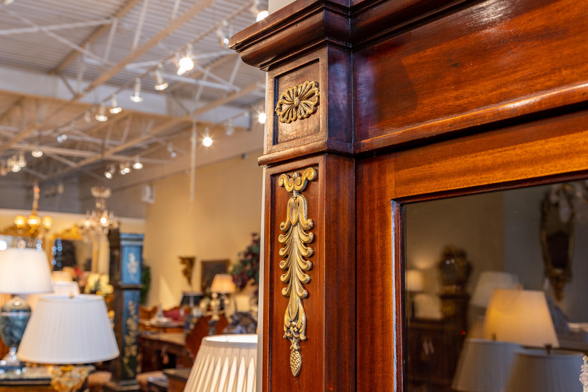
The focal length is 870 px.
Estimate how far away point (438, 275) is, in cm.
167.7
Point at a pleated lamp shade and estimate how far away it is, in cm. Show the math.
Position in the image: (68, 331)
Edges: (22, 337), (109, 326)
Apparent span = √((109 − 22)² + (337 − 326)²) = 88 px
Physical span ≈ 40.0 cm
Distance from the camera = focal length × physical span / apparent span = 870 × 40.0 / 88 = 395.5 cm
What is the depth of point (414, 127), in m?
1.676
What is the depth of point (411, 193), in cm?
169.7
